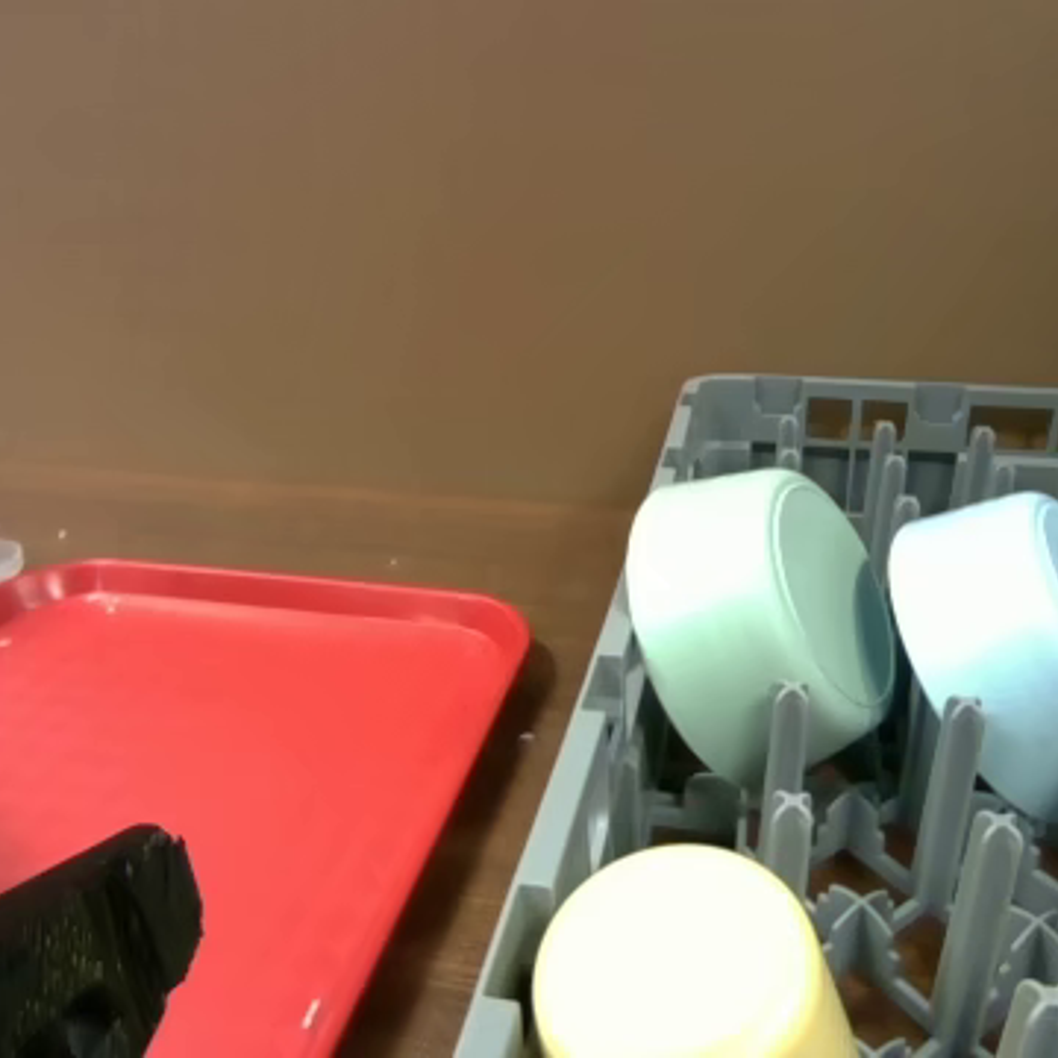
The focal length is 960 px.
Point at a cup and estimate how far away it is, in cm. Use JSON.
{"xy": [692, 941], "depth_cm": 18.8}
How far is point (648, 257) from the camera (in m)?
0.579
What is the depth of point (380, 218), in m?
0.596
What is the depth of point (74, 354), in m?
0.672
